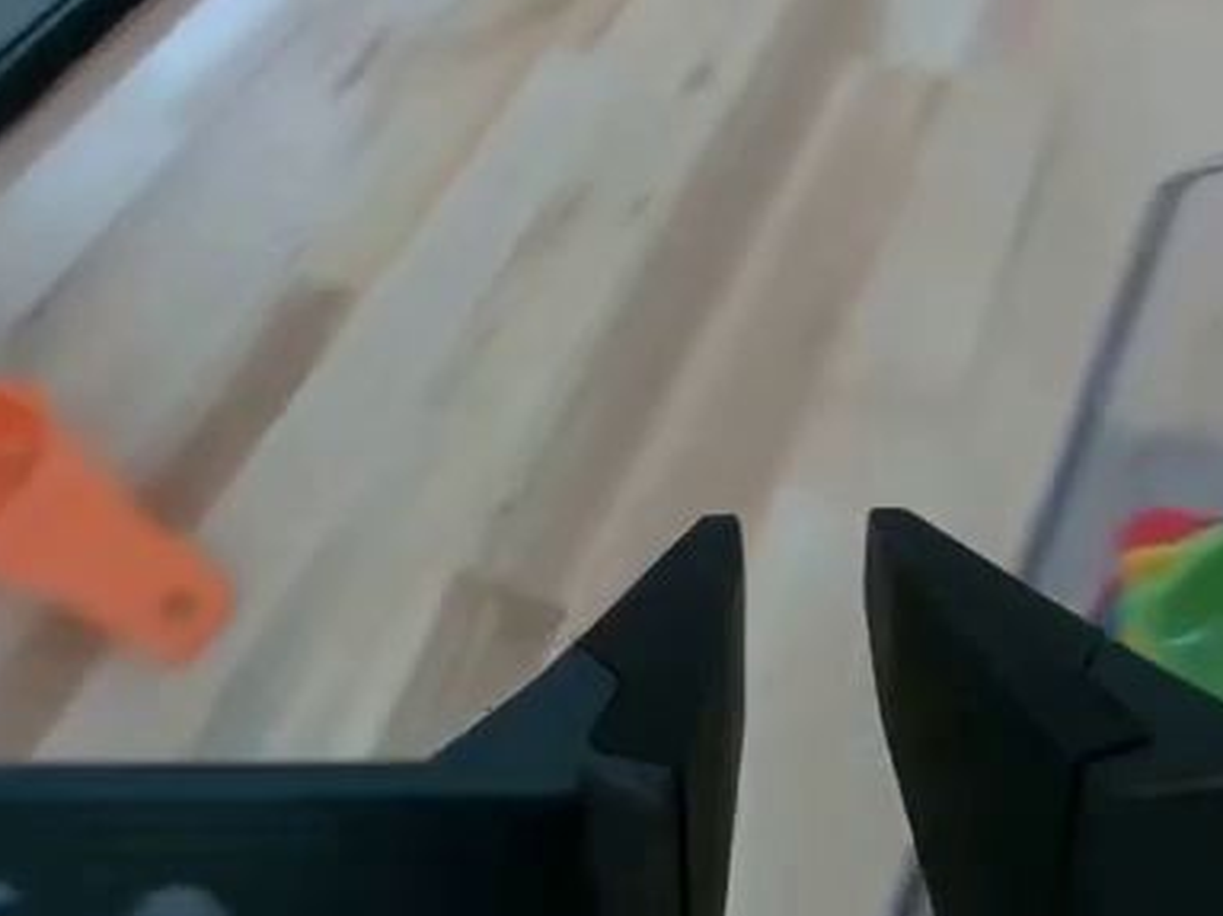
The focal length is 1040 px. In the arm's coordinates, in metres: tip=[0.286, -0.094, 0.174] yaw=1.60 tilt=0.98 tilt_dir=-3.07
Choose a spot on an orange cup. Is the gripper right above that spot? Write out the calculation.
Orange cup: at (11, 512)
Where the gripper would land: (801, 889)
Gap right in the image ~ -0.239 m
Gap up in the image ~ 0.105 m
Image right, in the arm's axes = (cos(yaw), sin(yaw)) = (cos(1.60), sin(1.60)) = (-0.029, 1.000)
Image up, in the arm's axes = (-sin(yaw), cos(yaw)) = (-1.000, -0.029)
Move = gap right * image right + gap up * image up = -0.239 * (-0.029, 1.000) + 0.105 * (-1.000, -0.029) = (-0.098, -0.242) m
Goal = tip + move = (0.286, -0.094) + (-0.098, -0.242) = (0.188, -0.336) m
Length of the move = sqrt((-0.098)**2 + (-0.242)**2) = 0.261 m
Lined up (within 0.02 m)? 0.261 >= 0.02, so no
